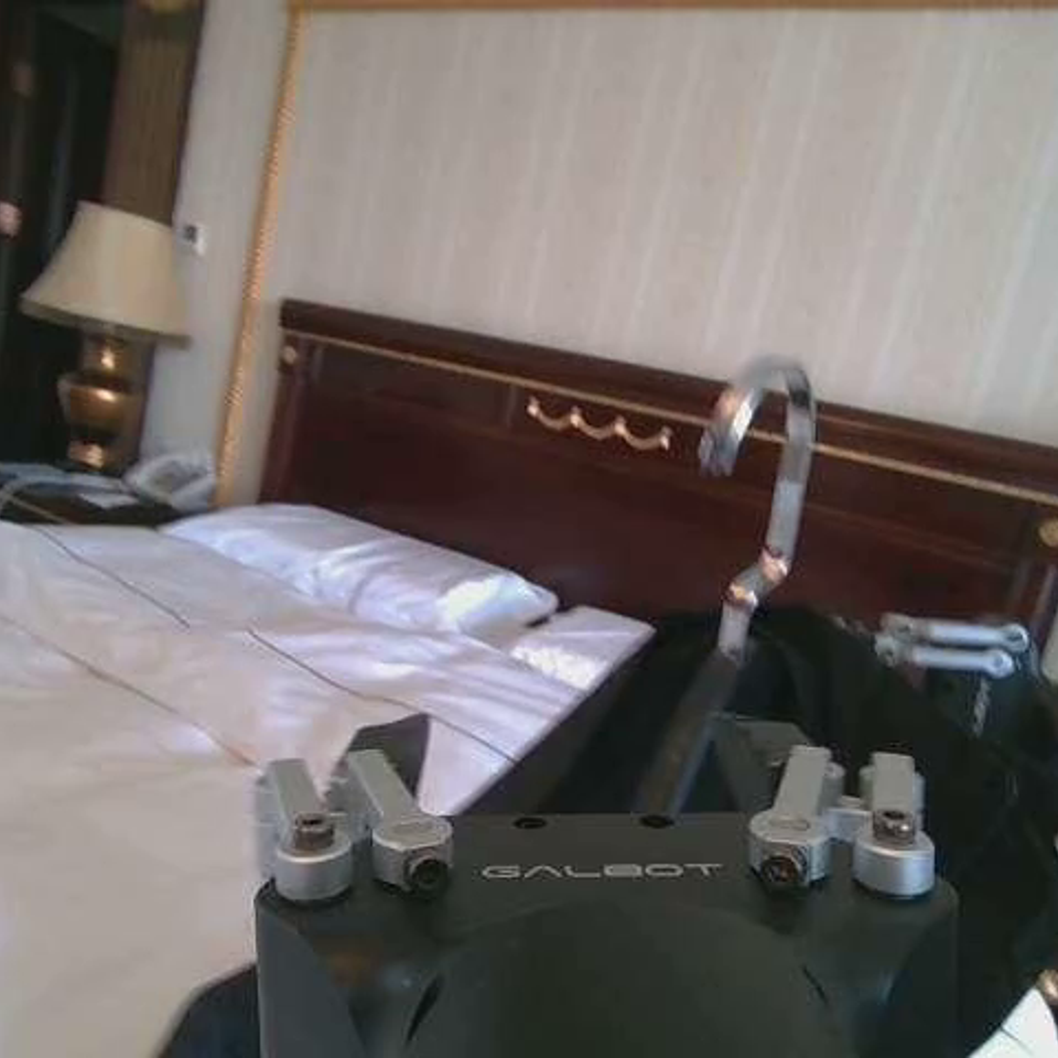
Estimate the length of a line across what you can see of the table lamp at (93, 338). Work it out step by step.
Physical span ≈ 57.6 cm
Edges: (60, 402), (154, 220)
Apparent span = sqrt((154 - 60)^2 + (402 - 220)^2) = 205 px
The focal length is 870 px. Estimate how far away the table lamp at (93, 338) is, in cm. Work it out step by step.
Distance from the camera = focal length * physical span / apparent span = 870 * 57.6 / 205 = 244.4 cm
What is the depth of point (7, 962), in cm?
64.1
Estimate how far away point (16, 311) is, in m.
3.316
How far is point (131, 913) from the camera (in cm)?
72.0
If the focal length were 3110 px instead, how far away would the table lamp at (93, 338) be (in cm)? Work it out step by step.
Distance from the camera = focal length * physical span / apparent span = 3110 * 57.6 / 205 = 873.8 cm
